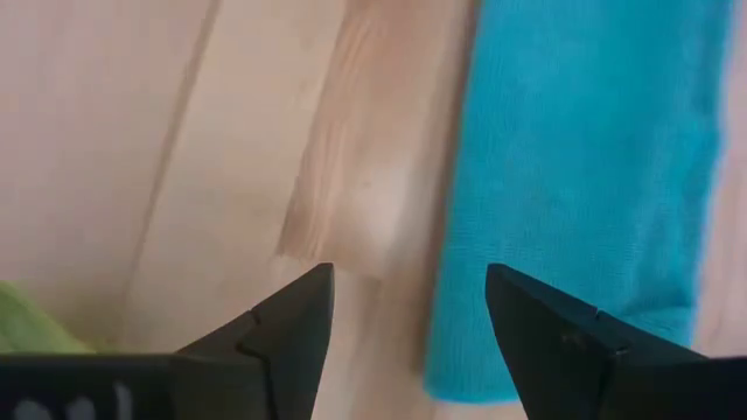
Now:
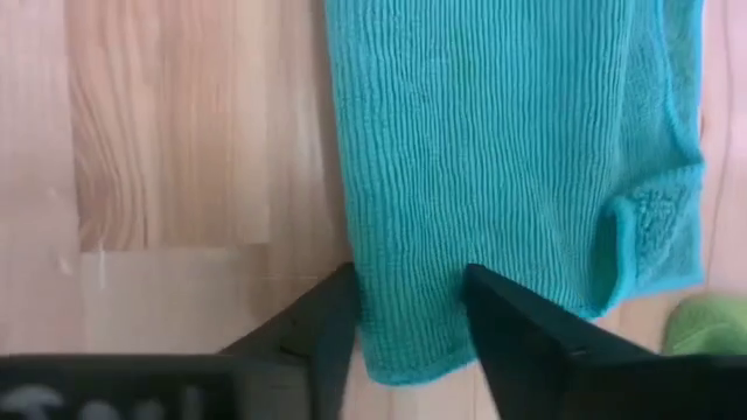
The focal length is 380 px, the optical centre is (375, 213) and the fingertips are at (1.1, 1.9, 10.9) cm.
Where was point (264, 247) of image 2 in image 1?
[378, 282]
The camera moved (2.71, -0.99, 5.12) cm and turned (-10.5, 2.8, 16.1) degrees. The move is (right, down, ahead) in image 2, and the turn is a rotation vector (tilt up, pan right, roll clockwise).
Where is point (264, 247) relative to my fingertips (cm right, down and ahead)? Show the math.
In image 1: (378, 282)
Lens distortion: small
Corrected for the turn = (378, 282) rotated by (10.5, -2.8, -16.1) degrees = (369, 212)
Parallax in x = 369 - 264 = 105 px
Pixels from centre = 369 - 375 = -6 px
Depth = (focal length * move right - pixels from centre * move ahead) / parallax = (380 * 2.71 - (-6) * 5.12) / 105 = (1029.8 - (-30.72)) / 105 = 1060.52 / 105 = 10.1 cm
Right of the camera = (x - centre x) * depth / focal length = (264 - 375) * 10.1 / 380 = -3.0 cm
Down from the camera = (y - centre y) * depth / focal length = (247 - 213) * 10.1 / 380 = 0.9 cm
From the fingertips = (right, down, depth) - fingertips = (-3.0, 0.9, 10.1) - (1.1, 1.9, 10.9) = (-4.1, -1.0, -0.8) cm
Between the fingers? maybe
